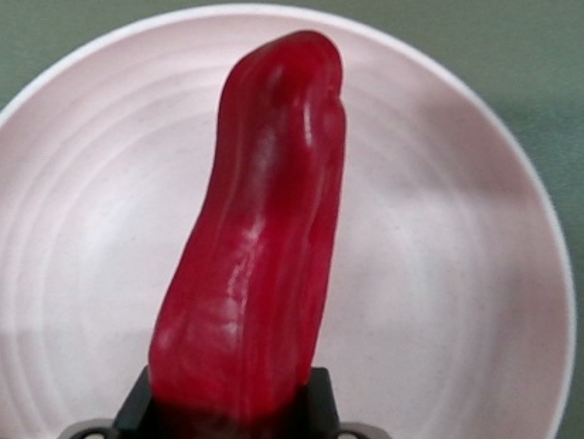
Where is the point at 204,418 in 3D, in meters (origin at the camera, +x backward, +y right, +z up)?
(-0.124, -0.020, -0.045)

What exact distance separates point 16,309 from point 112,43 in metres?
0.092

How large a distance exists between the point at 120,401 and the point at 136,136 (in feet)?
0.301

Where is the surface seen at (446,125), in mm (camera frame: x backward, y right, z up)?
(-169, 47, 29)

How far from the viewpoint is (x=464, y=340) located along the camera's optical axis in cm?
18.9

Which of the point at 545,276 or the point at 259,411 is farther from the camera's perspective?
the point at 545,276

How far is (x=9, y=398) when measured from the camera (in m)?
0.178

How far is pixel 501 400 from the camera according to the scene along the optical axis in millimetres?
185

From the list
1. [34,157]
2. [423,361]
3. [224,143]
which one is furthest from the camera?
[423,361]

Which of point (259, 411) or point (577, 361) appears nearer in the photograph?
point (259, 411)

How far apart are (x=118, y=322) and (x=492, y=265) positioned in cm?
12.7

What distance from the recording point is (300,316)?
0.130m

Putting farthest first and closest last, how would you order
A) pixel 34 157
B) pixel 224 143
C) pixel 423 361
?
pixel 423 361 → pixel 34 157 → pixel 224 143

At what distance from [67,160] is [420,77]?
114mm

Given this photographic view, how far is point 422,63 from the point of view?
0.162m

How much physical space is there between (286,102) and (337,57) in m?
0.018

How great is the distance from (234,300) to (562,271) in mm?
110

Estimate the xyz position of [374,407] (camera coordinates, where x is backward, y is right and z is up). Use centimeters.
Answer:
(-19.2, 2.8, -6.5)

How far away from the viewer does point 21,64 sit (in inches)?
7.08

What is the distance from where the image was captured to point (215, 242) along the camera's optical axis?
4.65 inches

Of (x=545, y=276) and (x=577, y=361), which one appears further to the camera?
(x=577, y=361)

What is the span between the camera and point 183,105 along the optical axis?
0.175m

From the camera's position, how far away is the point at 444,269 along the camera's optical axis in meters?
0.186
